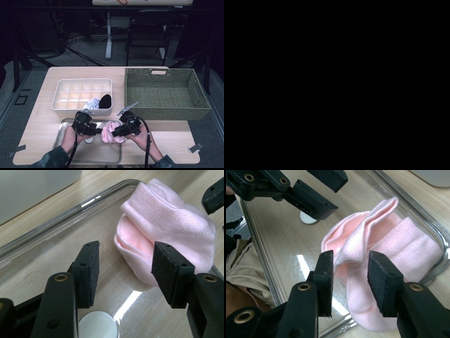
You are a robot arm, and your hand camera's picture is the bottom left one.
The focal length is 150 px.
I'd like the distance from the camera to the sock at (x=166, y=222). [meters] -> Depth: 0.12 meters.
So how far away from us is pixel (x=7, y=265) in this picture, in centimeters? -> About 13 centimeters.
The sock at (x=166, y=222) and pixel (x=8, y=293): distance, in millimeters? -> About 137 millimeters, straight-line.
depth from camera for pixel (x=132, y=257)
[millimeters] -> Somewhere near 131 millimeters.
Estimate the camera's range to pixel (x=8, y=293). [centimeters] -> I'd say 12 centimeters.
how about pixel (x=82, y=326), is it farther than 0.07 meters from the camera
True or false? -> true
